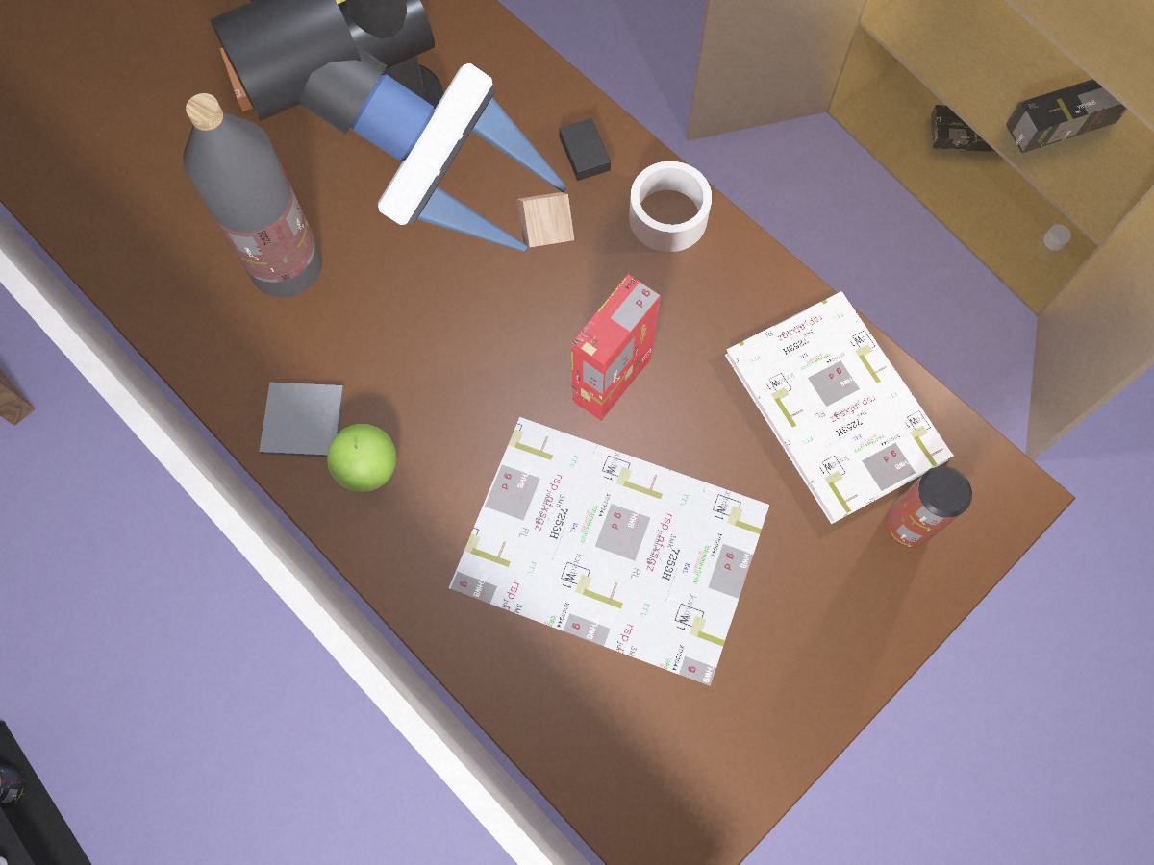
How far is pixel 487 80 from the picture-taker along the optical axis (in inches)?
34.79

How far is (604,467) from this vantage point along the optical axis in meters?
1.244

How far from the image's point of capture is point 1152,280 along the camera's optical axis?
1.793 meters

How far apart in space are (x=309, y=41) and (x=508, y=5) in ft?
6.251

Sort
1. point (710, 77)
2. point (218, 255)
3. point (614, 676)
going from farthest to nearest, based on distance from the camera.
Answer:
point (710, 77)
point (218, 255)
point (614, 676)

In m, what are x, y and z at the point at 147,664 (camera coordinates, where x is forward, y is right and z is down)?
(2.107, -0.814, 0.440)

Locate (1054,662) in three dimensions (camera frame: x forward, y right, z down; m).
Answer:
(2.103, 0.903, 0.436)

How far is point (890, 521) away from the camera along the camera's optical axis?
1197mm

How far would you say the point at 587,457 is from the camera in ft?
4.097

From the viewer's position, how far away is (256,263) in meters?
1.237

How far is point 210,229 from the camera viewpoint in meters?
1.346

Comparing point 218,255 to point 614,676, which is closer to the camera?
point 614,676

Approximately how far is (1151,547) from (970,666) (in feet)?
1.459

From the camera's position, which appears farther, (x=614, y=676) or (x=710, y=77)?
(x=710, y=77)

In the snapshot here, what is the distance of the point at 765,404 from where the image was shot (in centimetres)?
125.2

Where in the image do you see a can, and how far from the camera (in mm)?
(929, 506), 1092 mm

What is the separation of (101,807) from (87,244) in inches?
46.10

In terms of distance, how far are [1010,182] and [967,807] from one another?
1.322 metres
